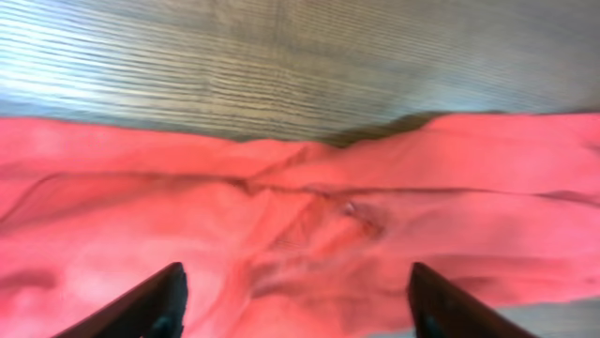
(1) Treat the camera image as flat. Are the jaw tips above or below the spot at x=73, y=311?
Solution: In the camera image, the jaw tips are above the spot at x=73, y=311.
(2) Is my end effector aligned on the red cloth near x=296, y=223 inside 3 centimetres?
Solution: no
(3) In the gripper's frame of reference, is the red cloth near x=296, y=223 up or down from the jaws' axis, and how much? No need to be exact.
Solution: The gripper should go 0.04 metres down.
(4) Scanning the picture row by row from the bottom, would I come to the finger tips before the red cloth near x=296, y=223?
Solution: Yes.
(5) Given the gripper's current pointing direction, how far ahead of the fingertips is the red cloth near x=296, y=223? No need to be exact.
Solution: Around 0.09 metres forward.
